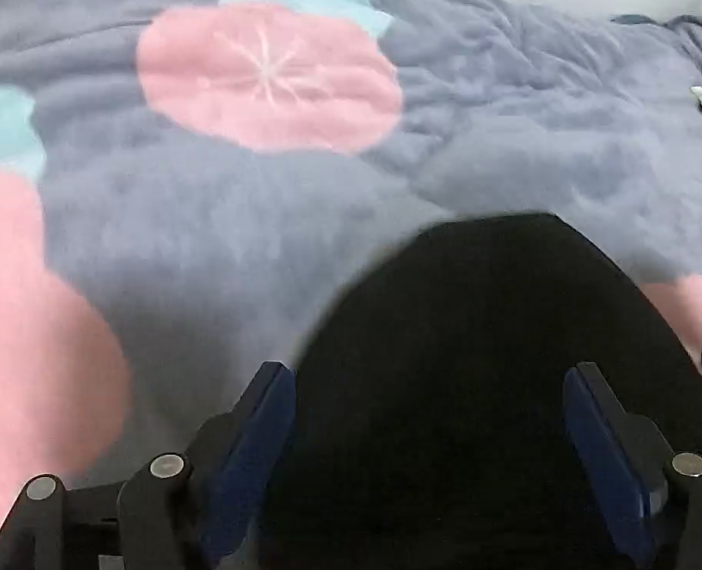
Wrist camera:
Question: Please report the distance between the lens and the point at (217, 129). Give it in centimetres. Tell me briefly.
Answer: Approximately 29.9 cm.

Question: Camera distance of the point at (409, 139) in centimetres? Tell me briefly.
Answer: It's roughly 35.5 cm from the lens.

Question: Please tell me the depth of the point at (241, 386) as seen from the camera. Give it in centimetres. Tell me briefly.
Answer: Its depth is about 22.9 cm.

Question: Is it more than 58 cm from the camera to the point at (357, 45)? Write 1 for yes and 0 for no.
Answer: 0

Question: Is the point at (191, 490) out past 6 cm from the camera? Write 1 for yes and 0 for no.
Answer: 1

